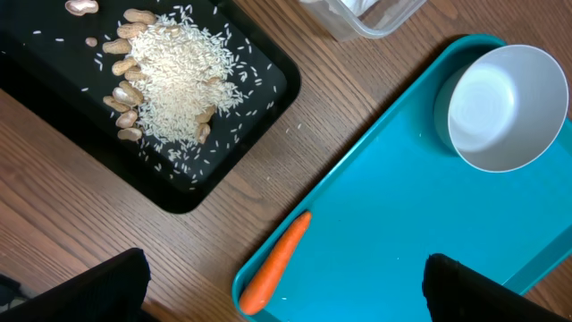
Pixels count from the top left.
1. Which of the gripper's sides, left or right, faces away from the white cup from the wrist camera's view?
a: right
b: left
b
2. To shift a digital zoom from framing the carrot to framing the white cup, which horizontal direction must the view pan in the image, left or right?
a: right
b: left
a
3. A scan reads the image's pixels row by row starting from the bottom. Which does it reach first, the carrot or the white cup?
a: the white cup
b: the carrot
b
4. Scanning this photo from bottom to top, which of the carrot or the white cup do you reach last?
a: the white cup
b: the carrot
a
